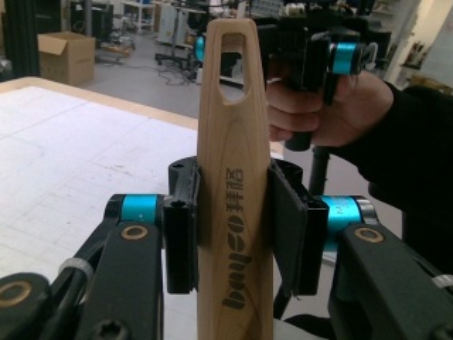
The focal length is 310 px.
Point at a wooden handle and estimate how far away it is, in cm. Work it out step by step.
Position in the image: (232, 153)
Opposite edges: (203, 179), (266, 179)
Size in pixels = 266 - 203 = 63 px
Physical size ≈ 1.8 cm
Depth = focal length · physical size / size in pixels = 310 · 1.8 / 63 = 8.9 cm
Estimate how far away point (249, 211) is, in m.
0.086
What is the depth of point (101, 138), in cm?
46.1
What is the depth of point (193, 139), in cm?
51.6
